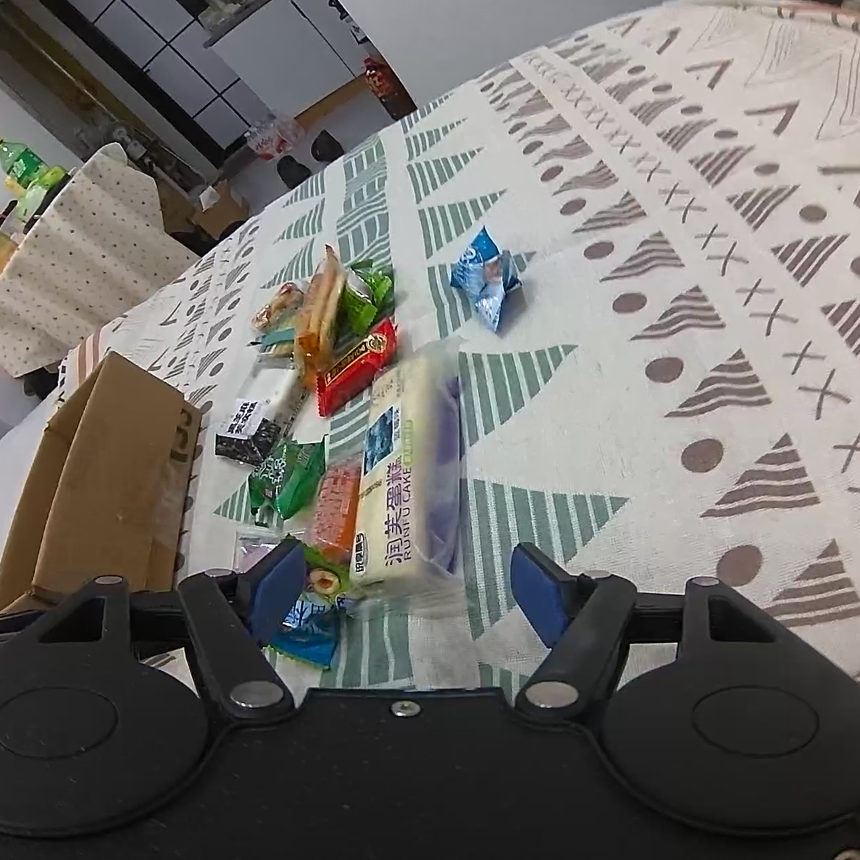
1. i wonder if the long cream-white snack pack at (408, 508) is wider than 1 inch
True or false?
true
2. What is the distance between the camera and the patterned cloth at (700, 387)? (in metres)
0.184 metres
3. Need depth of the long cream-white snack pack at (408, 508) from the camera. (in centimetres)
20.7 centimetres
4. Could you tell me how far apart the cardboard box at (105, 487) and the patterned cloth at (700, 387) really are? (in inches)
13.5 inches
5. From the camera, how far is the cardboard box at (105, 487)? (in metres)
0.289 metres
